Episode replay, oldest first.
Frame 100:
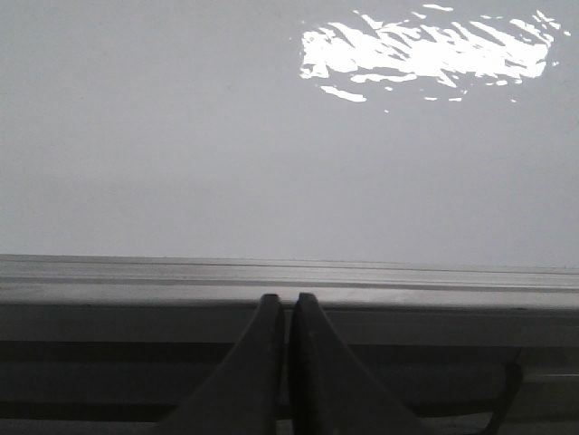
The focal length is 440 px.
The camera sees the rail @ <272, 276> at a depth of 18.4 centimetres.
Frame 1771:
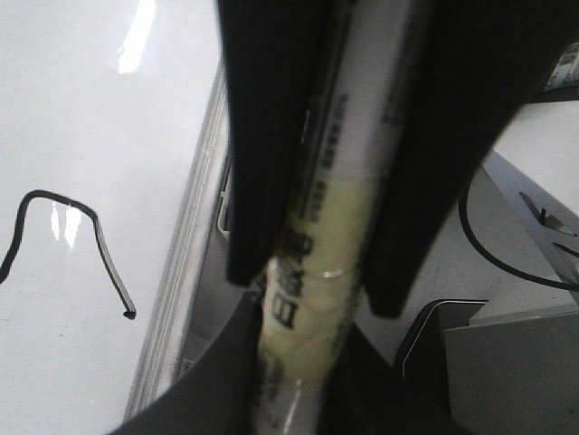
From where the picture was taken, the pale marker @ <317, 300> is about 7.8 centimetres away.
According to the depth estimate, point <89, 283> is 20.5 centimetres from the camera.
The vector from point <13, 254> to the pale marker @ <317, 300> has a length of 16.6 centimetres.
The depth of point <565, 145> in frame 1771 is 37.9 centimetres.
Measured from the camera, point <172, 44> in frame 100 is 19.7 centimetres away.
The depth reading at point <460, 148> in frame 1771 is 6.5 centimetres.
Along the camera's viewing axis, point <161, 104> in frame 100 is 19.4 centimetres out.
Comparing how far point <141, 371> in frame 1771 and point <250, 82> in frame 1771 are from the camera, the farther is point <141, 371> in frame 1771.
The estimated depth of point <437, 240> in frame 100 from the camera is 19.5 centimetres.
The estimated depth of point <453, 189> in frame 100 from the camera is 19.9 centimetres.
